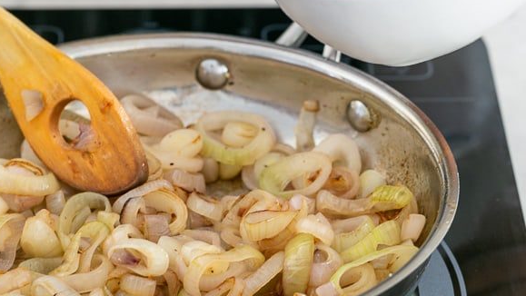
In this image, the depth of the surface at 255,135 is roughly 82.3 centimeters.
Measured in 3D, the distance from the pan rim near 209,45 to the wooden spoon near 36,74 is 8.7 centimeters.
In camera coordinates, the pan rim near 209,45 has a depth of 83.0 centimeters.
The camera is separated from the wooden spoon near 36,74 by 79.5 centimeters.
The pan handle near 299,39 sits 85.4 centimeters from the camera.
